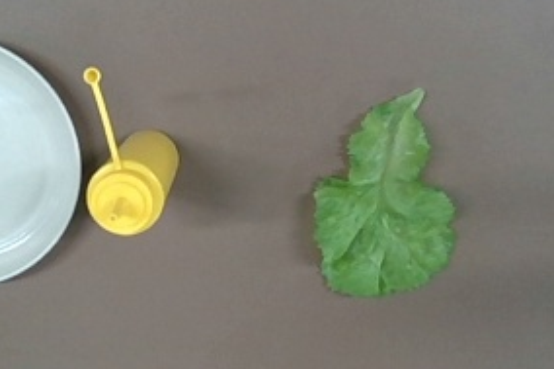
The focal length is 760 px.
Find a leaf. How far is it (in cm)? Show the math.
Location: (383, 221)
Endpoints: (359, 132), (402, 290)
Span in pixels = sqrt((402 - 359)^2 + (290 - 132)^2) = 164 px
Physical span: about 13.5 cm
Depth = focal length * physical span / span in pixels = 760 * 13.5 / 164 = 62.6 cm
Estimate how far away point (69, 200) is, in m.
0.589
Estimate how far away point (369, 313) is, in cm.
63.2
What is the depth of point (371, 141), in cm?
58.9
